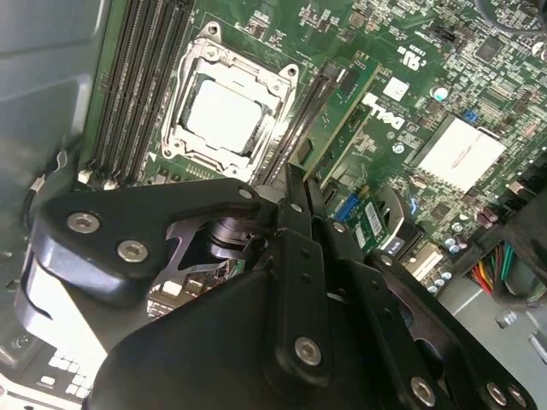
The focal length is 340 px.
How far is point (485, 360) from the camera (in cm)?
9.1
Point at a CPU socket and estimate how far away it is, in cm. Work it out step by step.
Position in the image: (231, 106)
Edge pixels: (211, 168), (245, 57)
Size in the image = sqrt((245 - 211)^2 + (168 - 57)^2) = 116 px
True size: about 8.3 cm
Depth = focal length * true size / size in the image = 340 * 8.3 / 116 = 24.3 cm
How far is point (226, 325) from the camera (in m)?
0.071
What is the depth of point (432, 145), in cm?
23.0
